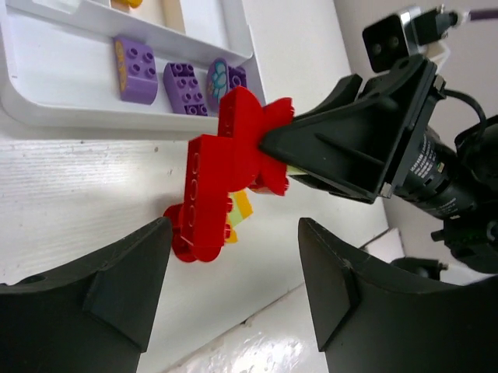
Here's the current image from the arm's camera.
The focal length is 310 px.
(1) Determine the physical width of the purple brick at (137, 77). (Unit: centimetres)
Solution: My estimate is 3.4 centimetres.
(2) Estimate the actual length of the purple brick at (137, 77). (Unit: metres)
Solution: Looks like 0.058 metres.
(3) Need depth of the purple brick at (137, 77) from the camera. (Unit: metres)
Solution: Roughly 0.285 metres.
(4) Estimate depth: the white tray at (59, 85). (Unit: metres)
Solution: It's roughly 0.253 metres from the lens.
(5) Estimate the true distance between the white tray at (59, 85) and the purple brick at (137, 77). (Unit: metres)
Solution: I'd say 0.065 metres.
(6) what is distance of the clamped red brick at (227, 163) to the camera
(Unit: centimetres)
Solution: Looks like 17.7 centimetres.
